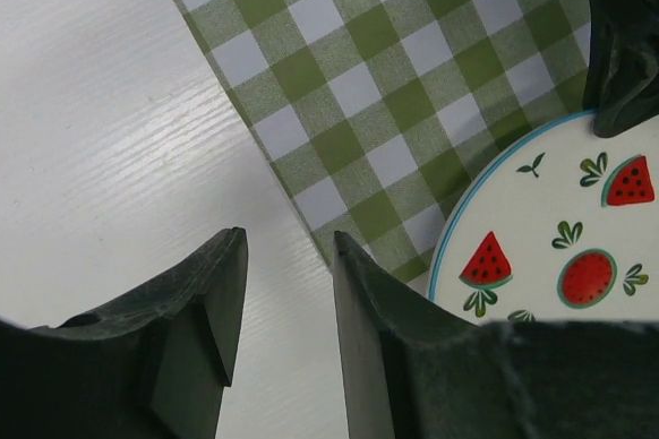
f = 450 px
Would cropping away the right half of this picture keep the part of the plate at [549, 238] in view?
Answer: No.
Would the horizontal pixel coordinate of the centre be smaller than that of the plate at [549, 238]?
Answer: Yes.
